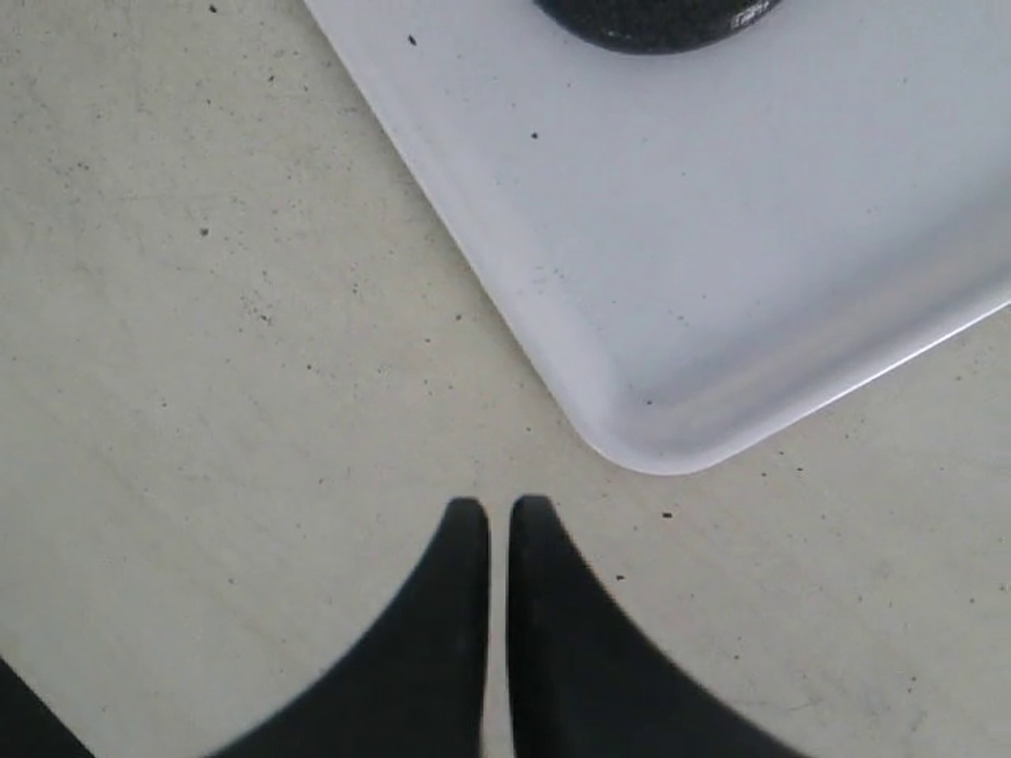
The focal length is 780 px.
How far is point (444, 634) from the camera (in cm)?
7.9
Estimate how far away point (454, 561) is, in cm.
9.5
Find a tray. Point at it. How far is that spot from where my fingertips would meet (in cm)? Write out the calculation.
Where the fingertips would meet: pixel (499, 553), depth ≈ 12.0 cm
Tray: pixel (714, 236), depth ≈ 23.0 cm
Forward = object depth - fingertip depth = 23.0 - 12.0 = 11.0 cm
Right of the fingertips ≈ 6.3 cm
Down from the fingertips ≈ -6.5 cm
Distance = sqrt(forward^2 + right^2 + down^2) = sqrt(11.0^2 + 6.3^2 + (-6.5)^2) = 14.2 cm
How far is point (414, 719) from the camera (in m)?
0.064
